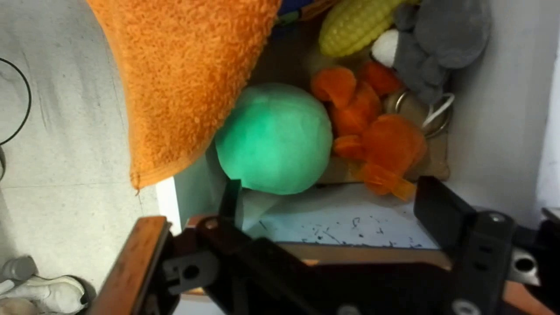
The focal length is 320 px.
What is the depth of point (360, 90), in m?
0.18
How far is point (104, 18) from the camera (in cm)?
14.7
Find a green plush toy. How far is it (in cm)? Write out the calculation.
Pixel: (274, 138)
Edge pixels: (248, 188), (307, 92)
Size in the image = sqrt((307 - 248)**2 + (188 - 92)**2) = 113 px
True size ~ 6.3 cm
Distance = focal length * true size / size in the image = 320 * 6.3 / 113 = 17.8 cm
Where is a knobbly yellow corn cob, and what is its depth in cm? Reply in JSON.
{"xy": [356, 25], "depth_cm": 17.6}
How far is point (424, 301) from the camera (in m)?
0.08
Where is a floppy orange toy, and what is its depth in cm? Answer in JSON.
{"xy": [392, 135], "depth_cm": 17.1}
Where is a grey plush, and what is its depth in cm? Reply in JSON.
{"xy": [453, 35], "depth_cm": 15.0}
